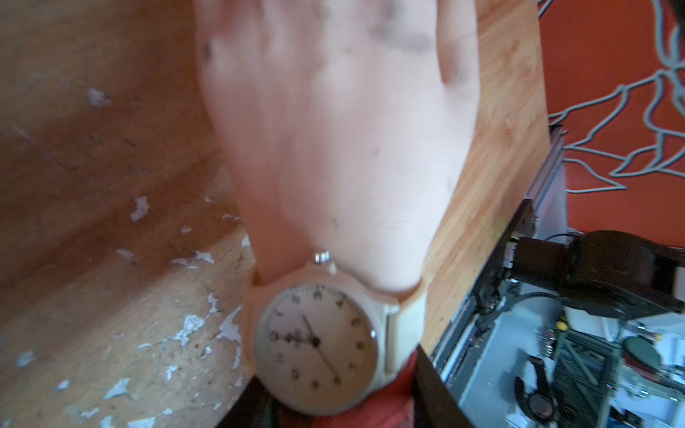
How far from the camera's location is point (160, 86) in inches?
4.32

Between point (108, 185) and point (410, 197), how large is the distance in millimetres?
125

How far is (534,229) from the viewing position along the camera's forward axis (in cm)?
43.2

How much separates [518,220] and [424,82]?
16.18 inches

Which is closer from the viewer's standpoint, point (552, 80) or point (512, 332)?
point (512, 332)

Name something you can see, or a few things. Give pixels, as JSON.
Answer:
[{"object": "watch", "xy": [315, 344]}]

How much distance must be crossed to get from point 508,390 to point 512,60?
0.518 meters

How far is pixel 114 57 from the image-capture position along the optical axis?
0.100 m

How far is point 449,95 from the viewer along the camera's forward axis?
0.221 feet

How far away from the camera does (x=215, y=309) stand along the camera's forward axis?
0.132 meters

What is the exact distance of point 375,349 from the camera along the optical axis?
63 millimetres

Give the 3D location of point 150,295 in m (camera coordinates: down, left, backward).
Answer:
(0.040, 0.094, -0.114)

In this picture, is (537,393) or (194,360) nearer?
(194,360)

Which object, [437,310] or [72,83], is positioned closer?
[72,83]

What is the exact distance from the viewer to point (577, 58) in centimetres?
43.1

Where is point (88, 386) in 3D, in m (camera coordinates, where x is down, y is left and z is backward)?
(0.073, 0.113, -0.104)

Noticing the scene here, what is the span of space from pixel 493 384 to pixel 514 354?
0.089m

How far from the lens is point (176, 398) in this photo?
125 mm
